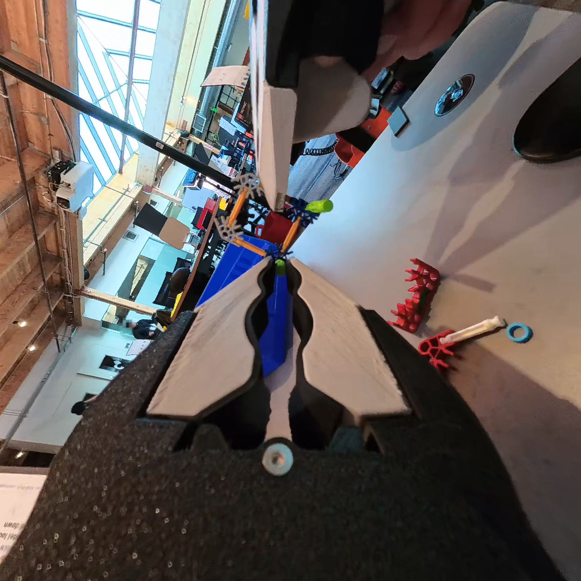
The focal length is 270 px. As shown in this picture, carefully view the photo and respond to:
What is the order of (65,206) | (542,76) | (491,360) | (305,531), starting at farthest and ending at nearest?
(65,206)
(542,76)
(491,360)
(305,531)

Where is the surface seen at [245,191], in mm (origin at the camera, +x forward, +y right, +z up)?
(158, -27, 60)

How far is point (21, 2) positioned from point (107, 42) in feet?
8.08

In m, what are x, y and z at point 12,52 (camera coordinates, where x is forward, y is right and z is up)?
(2.938, -3.188, 2.732)

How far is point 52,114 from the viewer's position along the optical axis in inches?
136.52

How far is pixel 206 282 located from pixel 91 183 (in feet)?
10.55

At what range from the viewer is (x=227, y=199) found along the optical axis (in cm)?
303.0

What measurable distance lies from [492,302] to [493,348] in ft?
0.09

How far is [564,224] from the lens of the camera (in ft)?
0.45

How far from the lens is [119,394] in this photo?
67mm

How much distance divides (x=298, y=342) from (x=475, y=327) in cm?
21.0

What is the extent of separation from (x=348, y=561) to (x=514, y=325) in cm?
14.2

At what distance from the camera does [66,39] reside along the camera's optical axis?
9.569 ft

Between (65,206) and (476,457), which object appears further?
(65,206)

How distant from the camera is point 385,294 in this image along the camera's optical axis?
228 mm

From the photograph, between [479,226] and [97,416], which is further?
[479,226]

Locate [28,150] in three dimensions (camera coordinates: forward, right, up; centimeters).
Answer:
(375.4, -381.4, 204.5)

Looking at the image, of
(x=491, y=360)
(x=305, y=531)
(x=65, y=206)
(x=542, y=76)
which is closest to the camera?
(x=305, y=531)

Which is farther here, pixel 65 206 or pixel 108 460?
pixel 65 206

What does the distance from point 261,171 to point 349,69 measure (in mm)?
63

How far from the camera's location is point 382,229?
0.27m

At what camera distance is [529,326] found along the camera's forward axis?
0.13 meters

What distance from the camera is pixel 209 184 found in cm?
294.9
